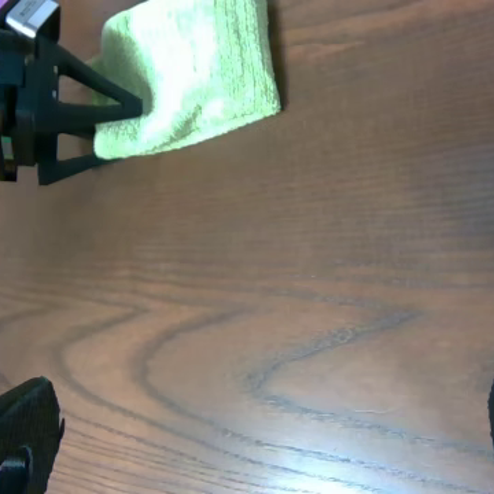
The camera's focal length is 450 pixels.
Prompt: Sideways distance, fingertips to the cloth near (194, 76)? Tell me briefly.
Response: About 0.052 m to the left, I think.

Prompt: How far forward of the tool tip is the cloth near (194, 76), along the tool axis? Tell me briefly.
Response: 0.272 m.

